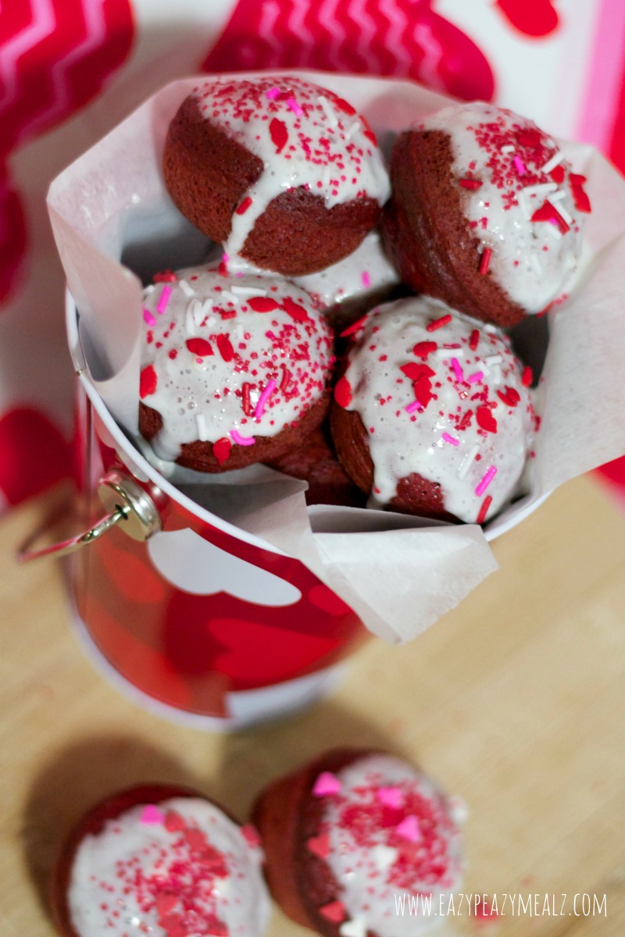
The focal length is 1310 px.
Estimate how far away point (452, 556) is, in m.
0.30
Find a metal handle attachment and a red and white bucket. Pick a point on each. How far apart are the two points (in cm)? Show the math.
Metal handle attachment: at (119, 511), depth ≈ 30.5 cm
Red and white bucket: at (198, 600), depth ≈ 33.1 cm
Difference across the image ≈ 2.8 cm
Depth difference = 33.1 - 30.5 = 2.6 cm
Straight-line distance = √(difference across the image² + depth difference²) = √(2.8² + 2.6²) = 3.8 cm
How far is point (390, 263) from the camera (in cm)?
34.4
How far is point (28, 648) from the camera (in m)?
0.40
